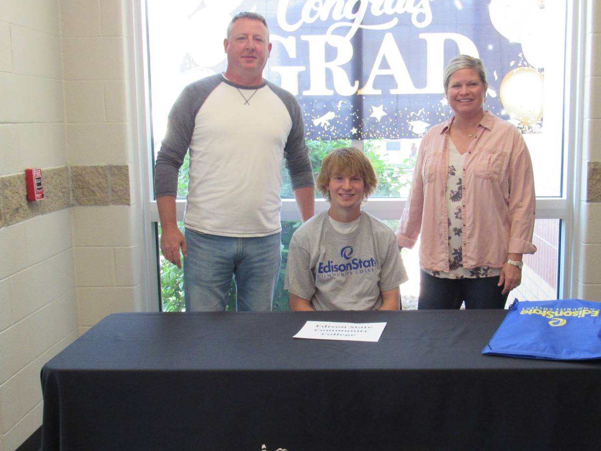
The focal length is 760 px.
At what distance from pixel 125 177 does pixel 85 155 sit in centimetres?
20

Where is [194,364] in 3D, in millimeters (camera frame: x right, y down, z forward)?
(-253, 334, 1833)

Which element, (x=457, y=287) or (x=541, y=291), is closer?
(x=457, y=287)

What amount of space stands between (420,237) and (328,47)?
95cm

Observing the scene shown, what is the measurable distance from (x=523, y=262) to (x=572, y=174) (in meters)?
0.48

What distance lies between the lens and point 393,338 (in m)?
2.00

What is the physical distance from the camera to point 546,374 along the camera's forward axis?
5.67ft

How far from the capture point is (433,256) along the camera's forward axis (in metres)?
2.75

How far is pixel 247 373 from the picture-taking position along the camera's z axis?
1.78m

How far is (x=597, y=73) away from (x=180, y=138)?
1.77m

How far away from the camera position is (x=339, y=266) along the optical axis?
2537mm

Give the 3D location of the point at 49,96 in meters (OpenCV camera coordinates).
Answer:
(-1.02, -0.52, 3.22)

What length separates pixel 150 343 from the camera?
2.02 m

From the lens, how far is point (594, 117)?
3201mm

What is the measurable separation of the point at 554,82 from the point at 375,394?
2.15 metres

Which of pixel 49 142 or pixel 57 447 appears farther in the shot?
pixel 49 142

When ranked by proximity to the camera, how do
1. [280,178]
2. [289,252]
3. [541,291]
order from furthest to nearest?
[541,291] → [280,178] → [289,252]

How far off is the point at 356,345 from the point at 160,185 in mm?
1257

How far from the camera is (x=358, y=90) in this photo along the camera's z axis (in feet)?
11.2

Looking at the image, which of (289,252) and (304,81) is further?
(304,81)

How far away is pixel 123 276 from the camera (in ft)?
11.3

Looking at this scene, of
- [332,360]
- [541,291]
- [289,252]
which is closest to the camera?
[332,360]

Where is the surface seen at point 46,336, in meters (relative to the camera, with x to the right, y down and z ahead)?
(-1.01, 0.45, 3.10)
